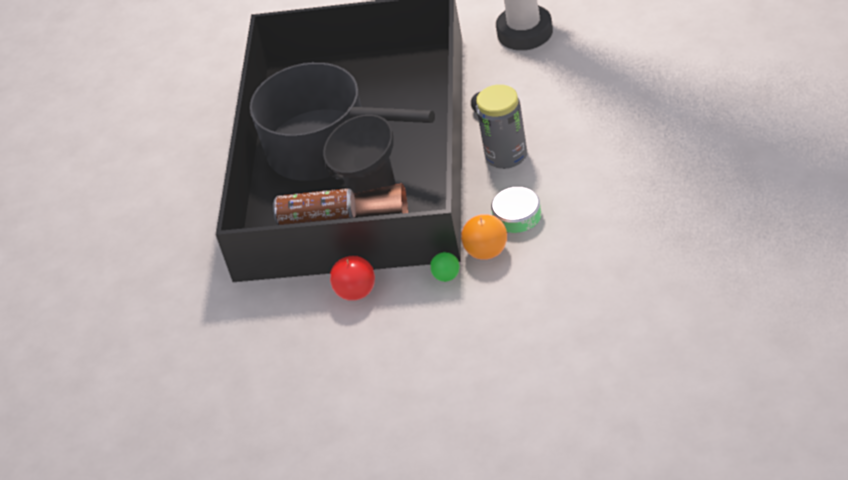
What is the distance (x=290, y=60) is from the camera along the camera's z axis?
307.6 cm

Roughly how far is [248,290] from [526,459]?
61.7cm

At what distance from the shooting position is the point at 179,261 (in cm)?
273.1

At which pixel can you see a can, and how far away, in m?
[517,209], 2.641 m

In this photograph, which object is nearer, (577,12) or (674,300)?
(674,300)

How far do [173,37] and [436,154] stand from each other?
71.1 cm

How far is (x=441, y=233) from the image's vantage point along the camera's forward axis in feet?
8.449

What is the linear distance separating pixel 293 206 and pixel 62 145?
62.8cm

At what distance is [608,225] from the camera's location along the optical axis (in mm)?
2630

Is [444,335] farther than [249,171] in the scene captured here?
No

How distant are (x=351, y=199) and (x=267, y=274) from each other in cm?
19.7

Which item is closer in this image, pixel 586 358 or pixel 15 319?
pixel 586 358

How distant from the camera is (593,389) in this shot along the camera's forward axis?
7.846 ft

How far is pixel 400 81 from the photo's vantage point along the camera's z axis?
2978mm

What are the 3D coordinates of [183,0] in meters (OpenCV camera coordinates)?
(-0.512, -0.510, 3.282)

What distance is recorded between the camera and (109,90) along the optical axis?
310.5cm

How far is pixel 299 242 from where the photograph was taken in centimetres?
259.9

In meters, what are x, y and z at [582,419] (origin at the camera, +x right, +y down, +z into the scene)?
(0.242, 0.274, 2.355)

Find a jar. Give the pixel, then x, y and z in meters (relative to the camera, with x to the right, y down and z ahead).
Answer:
(501, 126), at (0.135, -0.198, 2.686)
